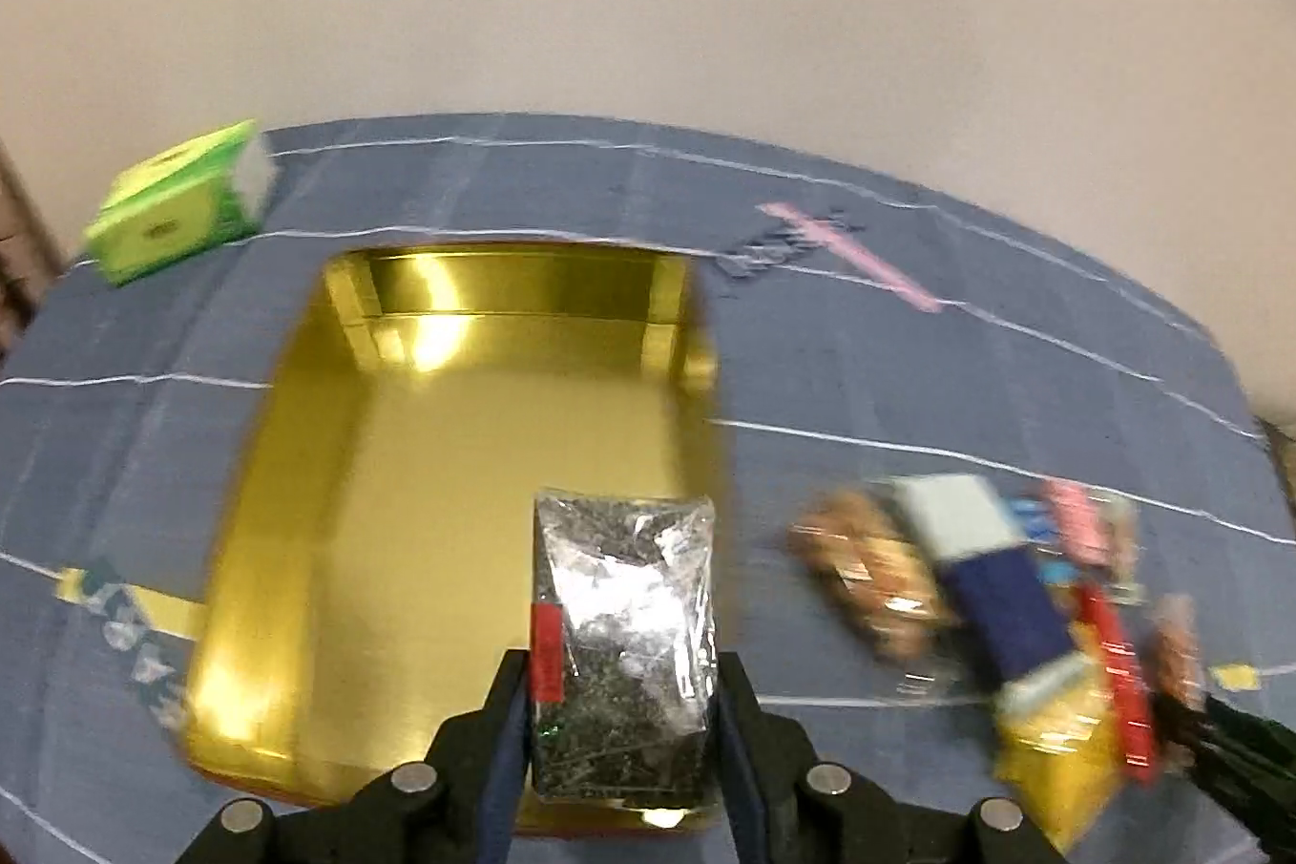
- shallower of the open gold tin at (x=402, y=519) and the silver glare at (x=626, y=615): The silver glare
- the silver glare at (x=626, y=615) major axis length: 0.06 m
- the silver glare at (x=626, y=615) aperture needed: 0.03 m
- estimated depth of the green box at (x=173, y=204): 0.27 m
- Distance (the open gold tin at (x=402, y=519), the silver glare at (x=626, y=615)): 0.16 m
